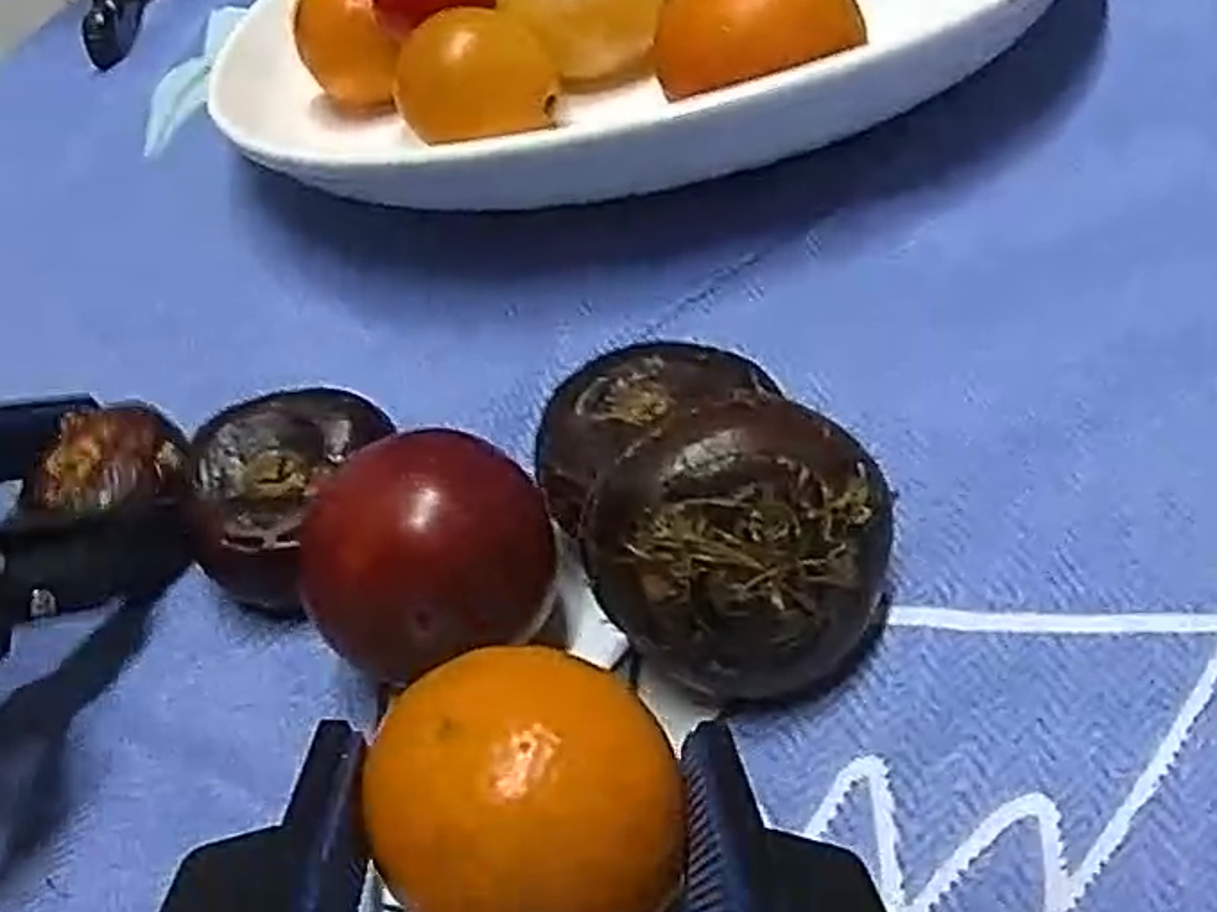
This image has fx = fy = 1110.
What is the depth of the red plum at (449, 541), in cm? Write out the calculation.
Physical size ≈ 3.8 cm
Edges: (299, 596), (545, 507)
Size in pixels = √((545 − 299)² + (596 − 507)²) = 262 px
Depth = focal length × physical size / size in pixels = 1110 × 3.8 / 262 = 16.1 cm
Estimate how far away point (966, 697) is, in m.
0.142
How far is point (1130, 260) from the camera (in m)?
0.184
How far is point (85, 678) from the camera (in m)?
0.199
